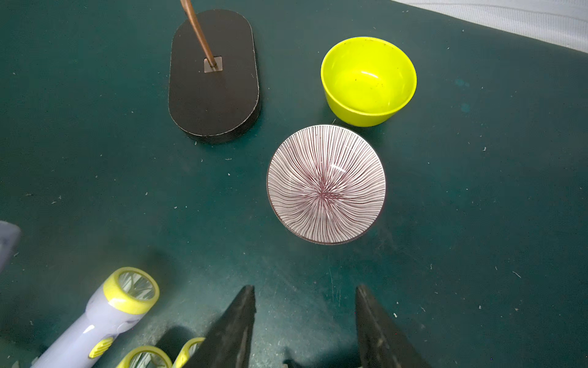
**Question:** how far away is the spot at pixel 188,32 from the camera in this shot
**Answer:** 32.3 centimetres

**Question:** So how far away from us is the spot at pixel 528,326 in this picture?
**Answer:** 21.1 centimetres

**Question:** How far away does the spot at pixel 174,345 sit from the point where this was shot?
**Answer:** 20.3 centimetres

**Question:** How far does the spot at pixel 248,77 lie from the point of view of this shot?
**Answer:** 29.3 centimetres

